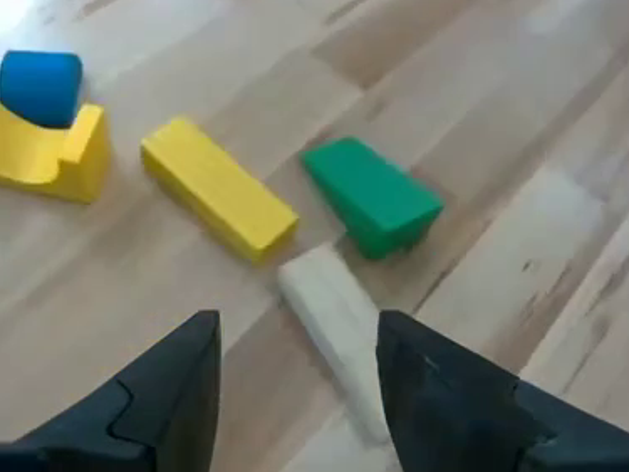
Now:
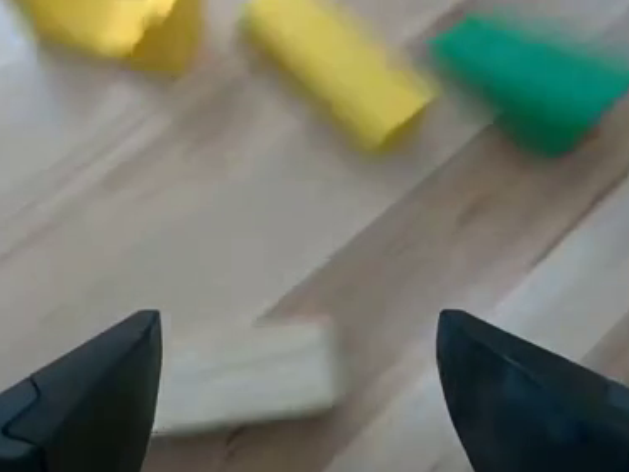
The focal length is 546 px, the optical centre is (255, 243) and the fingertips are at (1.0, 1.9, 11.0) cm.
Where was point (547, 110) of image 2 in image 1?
[385, 222]
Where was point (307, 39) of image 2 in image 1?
[199, 169]
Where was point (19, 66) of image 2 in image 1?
out of view
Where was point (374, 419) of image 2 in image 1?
out of view
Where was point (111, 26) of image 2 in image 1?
[31, 164]
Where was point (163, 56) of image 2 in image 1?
[77, 188]
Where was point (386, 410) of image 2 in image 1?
out of view
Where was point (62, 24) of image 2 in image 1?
out of view
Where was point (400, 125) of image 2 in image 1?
[276, 237]
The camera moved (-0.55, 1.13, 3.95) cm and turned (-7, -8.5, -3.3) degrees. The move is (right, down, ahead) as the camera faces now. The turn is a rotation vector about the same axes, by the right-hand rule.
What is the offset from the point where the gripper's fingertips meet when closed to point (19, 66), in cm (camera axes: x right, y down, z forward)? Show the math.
Match in image 1: out of view, so can't triangulate
Depth ≈ 20.0 cm
Right of the camera = (x − centre x) × depth / focal length = (19 − 255) × 20.0 / 546 = -8.6 cm
Down from the camera = (y − centre y) × depth / focal length = (66 − 243) × 20.0 / 546 = -6.5 cm
From the fingertips = (right, down, depth) − fingertips = (-8.6, -6.5, 20.0) − (1.0, 1.9, 11.0) = (-9.6, -8.4, 9.0) cm
Between the fingers? no
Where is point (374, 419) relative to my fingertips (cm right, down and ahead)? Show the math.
Match in image 1: out of view, so can't triangulate
Depth ≈ 15.6 cm
Right of the camera = (x − centre x) × depth / focal length = (374 − 255) × 15.6 / 546 = 3.4 cm
Down from the camera = (y − centre y) × depth / focal length = (419 − 243) × 15.6 / 546 = 5.0 cm
From the fingertips = (right, down, depth) − fingertips = (3.4, 5.0, 15.6) − (1.0, 1.9, 11.0) = (2.4, 3.1, 4.6) cm
Between the fingers? no
